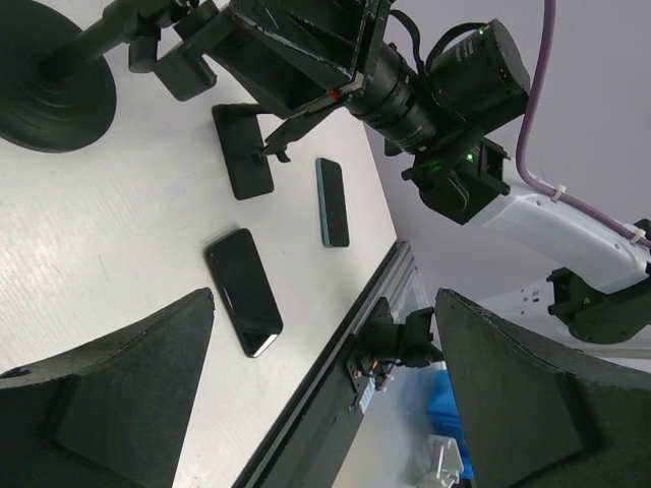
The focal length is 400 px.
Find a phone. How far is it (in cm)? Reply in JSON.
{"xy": [234, 259], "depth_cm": 45.7}
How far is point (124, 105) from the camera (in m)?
0.365
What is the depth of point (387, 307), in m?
0.795
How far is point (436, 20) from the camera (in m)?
0.700
